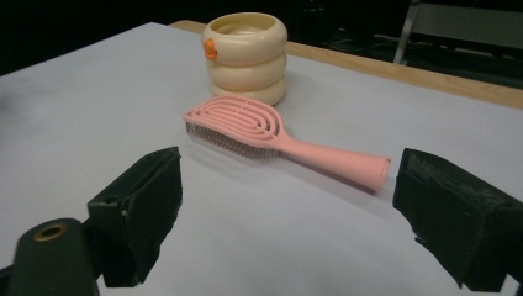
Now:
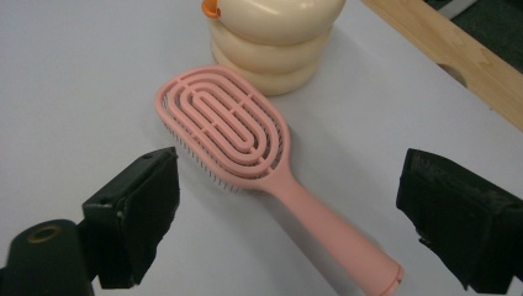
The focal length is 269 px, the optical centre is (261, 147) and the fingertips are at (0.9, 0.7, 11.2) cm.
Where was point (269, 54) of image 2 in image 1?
[251, 73]
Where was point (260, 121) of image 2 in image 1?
[258, 113]
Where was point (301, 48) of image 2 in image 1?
[270, 65]
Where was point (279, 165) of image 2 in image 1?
[279, 134]
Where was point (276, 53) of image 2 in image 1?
[255, 71]
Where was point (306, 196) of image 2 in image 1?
[304, 143]
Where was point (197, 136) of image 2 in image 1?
[220, 124]
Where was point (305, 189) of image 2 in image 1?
[302, 141]
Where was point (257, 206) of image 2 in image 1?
[272, 169]
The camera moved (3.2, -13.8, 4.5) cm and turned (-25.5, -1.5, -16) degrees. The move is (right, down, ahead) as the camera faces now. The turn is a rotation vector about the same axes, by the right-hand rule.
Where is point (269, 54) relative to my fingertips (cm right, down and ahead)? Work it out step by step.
Match in image 1: (251, 73)
Lens distortion: small
Without the rotation = (251, 73) rotated by (25.5, 1.5, 16) degrees = (303, -83)
Disparity in y = -83 - 54 = -137 px
Pixels from centre = -83 - 147 = -230 px
Depth = (focal length * move down - pixels from centre * move ahead) / disparity = (269 * (-13.8) - (-230) * 4.5) / (-137) = (-3712.2 - (-1035)) / (-137) = -2677.2 / (-137) = 19.5 cm
Right of the camera = (x - centre x) * depth / focal length = (269 - 261) * 19.5 / 269 = 0.6 cm
Down from the camera = (y - centre y) * depth / focal length = (54 - 147) * 19.5 / 269 = -6.7 cm
Offset = (right, down, depth) - fingertips = (0.6, -6.7, 19.5) - (0.9, 0.7, 11.2) = (-0.3, -7.4, 8.3) cm
Between the fingers? no
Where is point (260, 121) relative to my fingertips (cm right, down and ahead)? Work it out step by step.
Match in image 1: (258, 113)
Lens distortion: small
Without the rotation = (258, 113) rotated by (25.5, 1.5, 16) degrees = (295, -22)
Disparity in y = -22 - 121 = -143 px
Pixels from centre = -22 - 147 = -169 px
Depth = (focal length * move down - pixels from centre * move ahead) / disparity = (269 * (-13.8) - (-169) * 4.5) / (-143) = (-3712.2 - (-760.5)) / (-143) = -2951.7 / (-143) = 20.6 cm
Right of the camera = (x - centre x) * depth / focal length = (260 - 261) * 20.6 / 269 = -0.1 cm
Down from the camera = (y - centre y) * depth / focal length = (121 - 147) * 20.6 / 269 = -2.0 cm
Offset = (right, down, depth) - fingertips = (-0.1, -2.0, 20.6) - (0.9, 0.7, 11.2) = (-1.0, -2.7, 9.4) cm
Between the fingers? no
